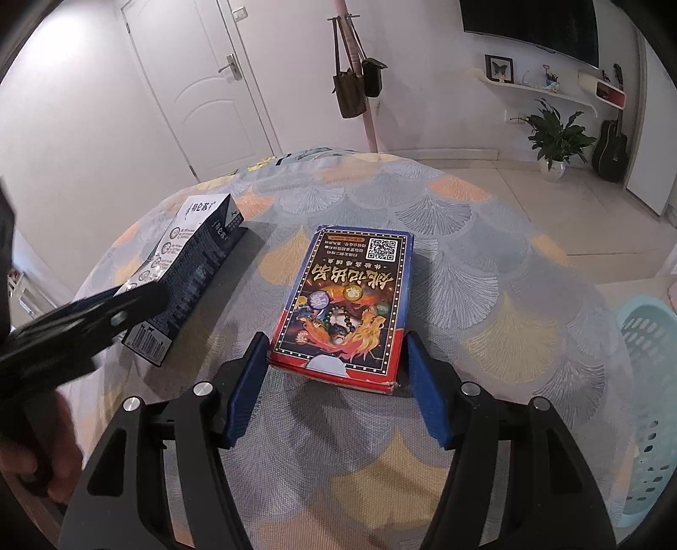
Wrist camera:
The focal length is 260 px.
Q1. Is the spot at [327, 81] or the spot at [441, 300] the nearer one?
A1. The spot at [441, 300]

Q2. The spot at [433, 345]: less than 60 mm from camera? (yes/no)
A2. No

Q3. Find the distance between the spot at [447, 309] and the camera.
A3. Approximately 132 mm

